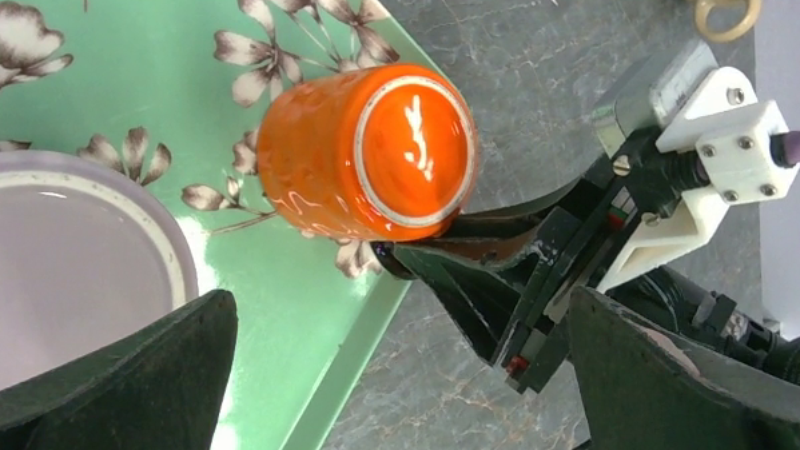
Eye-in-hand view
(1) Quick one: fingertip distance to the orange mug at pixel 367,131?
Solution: 11.7 centimetres
